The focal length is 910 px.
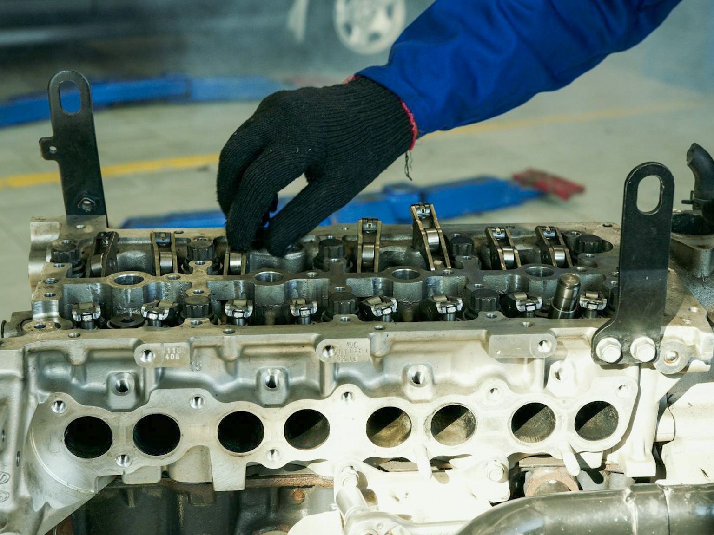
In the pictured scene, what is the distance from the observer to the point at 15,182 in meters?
5.36

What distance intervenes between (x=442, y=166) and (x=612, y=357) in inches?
177

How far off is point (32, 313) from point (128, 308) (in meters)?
0.13

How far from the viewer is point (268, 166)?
4.72 ft

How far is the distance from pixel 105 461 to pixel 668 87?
7.41m

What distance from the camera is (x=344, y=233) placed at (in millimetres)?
1583

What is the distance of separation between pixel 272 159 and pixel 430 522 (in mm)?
608

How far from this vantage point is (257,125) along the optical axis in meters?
1.47

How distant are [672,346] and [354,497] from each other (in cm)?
46

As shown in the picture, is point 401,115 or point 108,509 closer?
point 108,509

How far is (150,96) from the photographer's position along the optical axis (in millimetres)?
6708

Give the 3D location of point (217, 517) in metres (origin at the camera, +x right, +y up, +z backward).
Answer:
(-0.20, -0.37, -1.35)

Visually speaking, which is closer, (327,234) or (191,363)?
(191,363)

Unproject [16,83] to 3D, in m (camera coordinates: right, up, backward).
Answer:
(-2.65, 1.43, -7.22)

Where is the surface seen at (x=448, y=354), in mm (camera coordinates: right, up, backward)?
(123, -117, -1227)

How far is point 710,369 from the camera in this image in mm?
1276

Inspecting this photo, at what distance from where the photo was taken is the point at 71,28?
6.79 m

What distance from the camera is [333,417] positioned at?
47.8 inches

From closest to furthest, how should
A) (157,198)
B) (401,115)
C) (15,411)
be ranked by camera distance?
(15,411), (401,115), (157,198)

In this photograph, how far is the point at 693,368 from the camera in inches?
47.6

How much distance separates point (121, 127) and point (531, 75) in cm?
503

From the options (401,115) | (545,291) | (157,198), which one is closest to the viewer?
(545,291)

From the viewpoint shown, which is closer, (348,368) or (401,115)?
(348,368)
